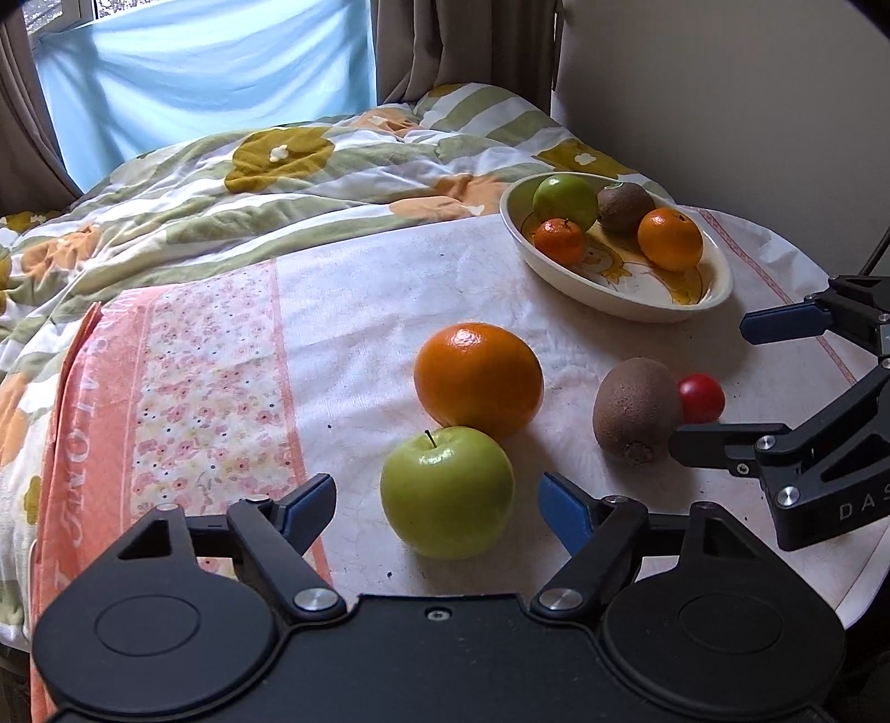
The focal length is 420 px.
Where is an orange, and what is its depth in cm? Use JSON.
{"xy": [477, 375], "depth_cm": 17.5}
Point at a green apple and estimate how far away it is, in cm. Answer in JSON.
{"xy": [446, 483], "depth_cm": 14.7}
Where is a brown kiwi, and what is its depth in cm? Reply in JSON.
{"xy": [638, 410], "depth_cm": 18.5}
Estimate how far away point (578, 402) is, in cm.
22.9
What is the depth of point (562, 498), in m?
0.119
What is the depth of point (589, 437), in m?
0.215
